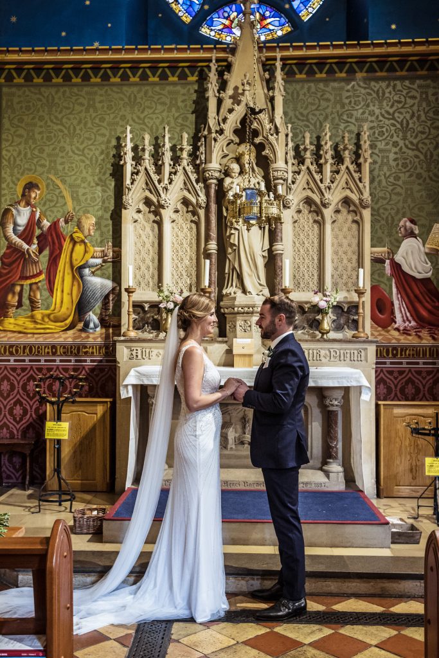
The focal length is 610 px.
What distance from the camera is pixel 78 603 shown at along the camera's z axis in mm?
3762

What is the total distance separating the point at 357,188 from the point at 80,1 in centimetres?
408

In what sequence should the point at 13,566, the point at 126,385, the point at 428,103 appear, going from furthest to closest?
the point at 428,103 > the point at 126,385 > the point at 13,566

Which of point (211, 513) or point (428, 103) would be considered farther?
point (428, 103)

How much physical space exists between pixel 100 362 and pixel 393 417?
330 centimetres

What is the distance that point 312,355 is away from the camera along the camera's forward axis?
643 centimetres

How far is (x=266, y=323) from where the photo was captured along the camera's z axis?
3785 millimetres

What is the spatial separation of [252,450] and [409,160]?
4.68 m

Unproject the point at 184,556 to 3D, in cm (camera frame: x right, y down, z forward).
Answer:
(-22, 141, 379)

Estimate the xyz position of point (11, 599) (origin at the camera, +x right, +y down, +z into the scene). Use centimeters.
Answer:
(-129, 168, 379)

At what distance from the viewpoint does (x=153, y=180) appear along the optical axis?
22.6 feet

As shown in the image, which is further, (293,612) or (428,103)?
(428,103)

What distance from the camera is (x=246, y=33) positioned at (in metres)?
6.92

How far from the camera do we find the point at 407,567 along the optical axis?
431 cm

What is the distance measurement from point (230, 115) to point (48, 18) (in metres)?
2.67

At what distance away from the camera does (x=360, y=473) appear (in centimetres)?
588

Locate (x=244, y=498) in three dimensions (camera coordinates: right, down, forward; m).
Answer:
(0.22, 1.50, 5.39)

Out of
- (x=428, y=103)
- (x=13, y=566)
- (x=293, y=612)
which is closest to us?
(x=13, y=566)

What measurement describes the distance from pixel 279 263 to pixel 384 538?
328 centimetres

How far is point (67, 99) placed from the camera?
23.6ft

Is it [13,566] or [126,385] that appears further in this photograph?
[126,385]

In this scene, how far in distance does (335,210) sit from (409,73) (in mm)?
1820

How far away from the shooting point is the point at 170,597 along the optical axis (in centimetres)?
378
